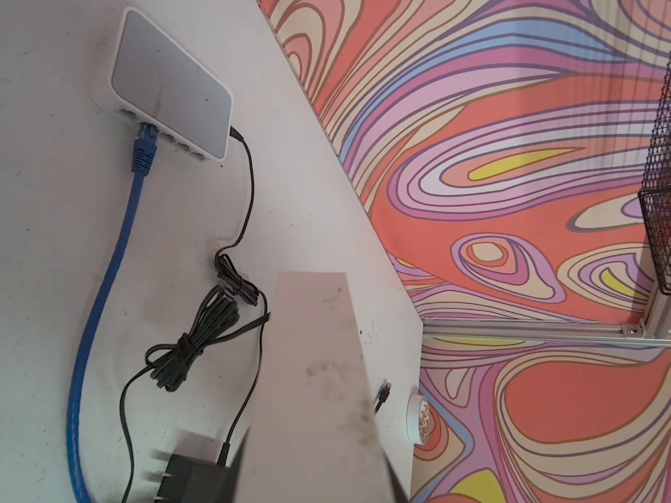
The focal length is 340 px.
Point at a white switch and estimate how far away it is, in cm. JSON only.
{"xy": [167, 88], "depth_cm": 25.2}
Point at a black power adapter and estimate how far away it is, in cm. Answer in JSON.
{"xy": [188, 487], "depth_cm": 23.4}
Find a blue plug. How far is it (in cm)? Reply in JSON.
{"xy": [145, 143], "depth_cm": 24.1}
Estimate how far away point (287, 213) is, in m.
0.407
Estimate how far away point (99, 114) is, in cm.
23.0
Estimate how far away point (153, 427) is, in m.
0.244
